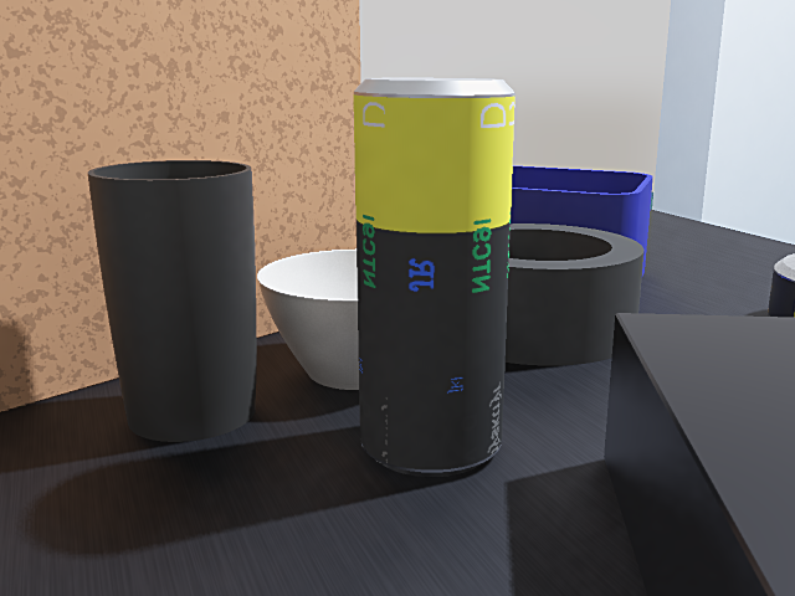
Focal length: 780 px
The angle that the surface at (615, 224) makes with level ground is 90 degrees.
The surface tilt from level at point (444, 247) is 90 degrees.
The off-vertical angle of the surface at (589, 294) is 0 degrees.
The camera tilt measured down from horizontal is 17 degrees.
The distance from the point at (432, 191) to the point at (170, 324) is 4.4 inches.
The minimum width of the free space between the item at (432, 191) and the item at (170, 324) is 1.8 inches.
